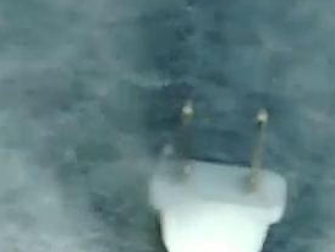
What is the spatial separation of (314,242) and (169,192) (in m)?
0.035

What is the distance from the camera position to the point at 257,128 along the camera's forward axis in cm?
10.1

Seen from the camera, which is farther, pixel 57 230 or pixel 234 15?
pixel 57 230

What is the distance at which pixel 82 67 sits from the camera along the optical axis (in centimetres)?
10.2

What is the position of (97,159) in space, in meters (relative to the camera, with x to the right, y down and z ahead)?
(-0.014, 0.007, 0.109)

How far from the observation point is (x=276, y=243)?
0.359 feet

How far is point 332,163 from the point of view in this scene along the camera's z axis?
0.101 m

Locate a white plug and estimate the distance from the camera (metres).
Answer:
(216, 208), 0.092 metres

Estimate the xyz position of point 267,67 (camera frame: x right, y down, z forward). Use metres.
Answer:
(0.017, -0.010, 0.096)

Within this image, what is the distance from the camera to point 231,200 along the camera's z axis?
9.2 centimetres

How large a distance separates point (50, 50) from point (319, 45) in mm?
47

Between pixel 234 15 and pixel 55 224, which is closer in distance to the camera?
pixel 234 15

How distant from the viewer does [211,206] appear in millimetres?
92

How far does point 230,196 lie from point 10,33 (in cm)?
4.8

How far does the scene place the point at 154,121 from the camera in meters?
0.104

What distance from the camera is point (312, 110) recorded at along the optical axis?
0.320ft

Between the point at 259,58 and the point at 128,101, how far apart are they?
2.5 cm
